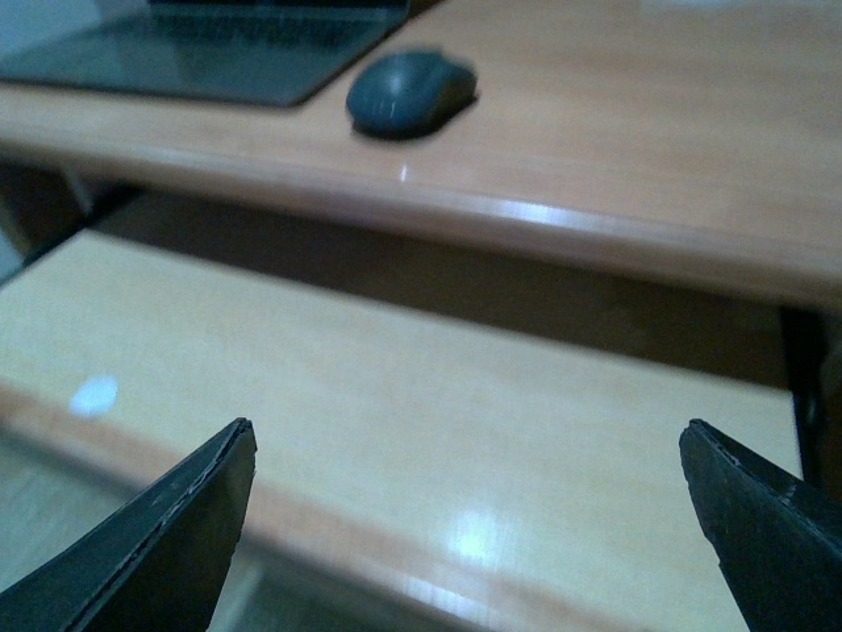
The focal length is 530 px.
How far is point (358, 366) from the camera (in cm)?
28.3
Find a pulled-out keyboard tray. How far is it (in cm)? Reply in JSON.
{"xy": [396, 396], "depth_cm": 26.7}
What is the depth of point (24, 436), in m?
0.259
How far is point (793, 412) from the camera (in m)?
0.249
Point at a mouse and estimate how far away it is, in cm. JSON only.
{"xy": [407, 94], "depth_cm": 30.1}
